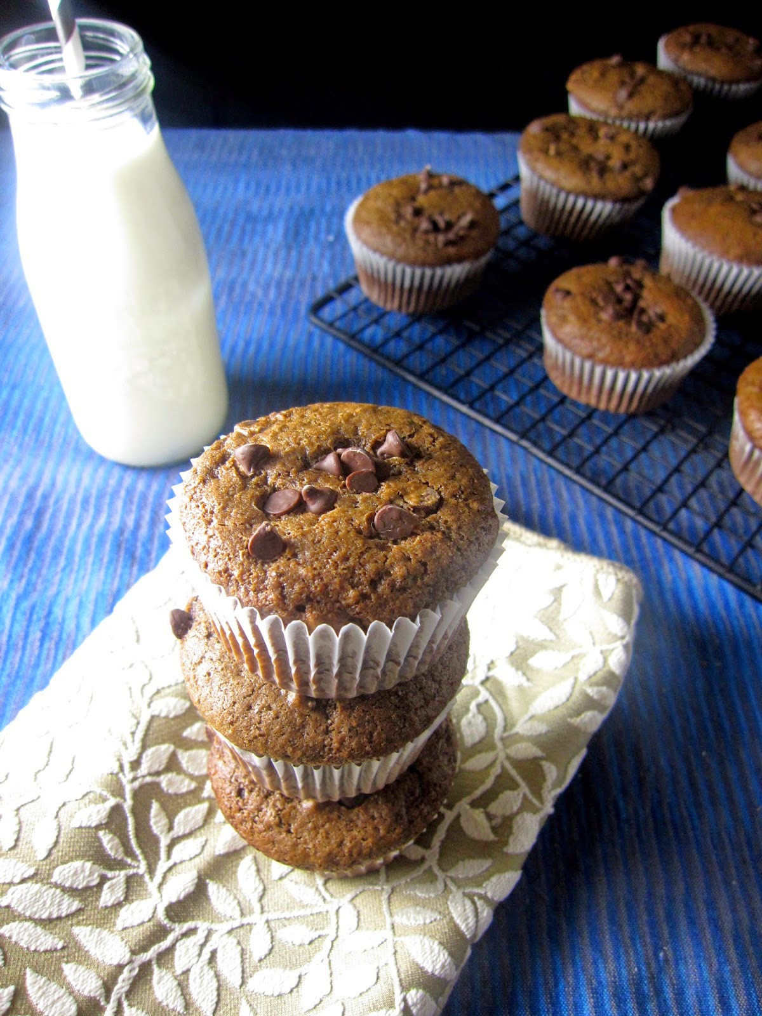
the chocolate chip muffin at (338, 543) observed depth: 26.2 centimeters
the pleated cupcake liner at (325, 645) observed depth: 26.0 centimeters
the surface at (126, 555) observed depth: 42.2 centimeters
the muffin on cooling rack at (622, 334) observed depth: 48.3 centimeters
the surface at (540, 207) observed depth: 59.1 centimeters
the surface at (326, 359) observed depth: 51.3 centimeters
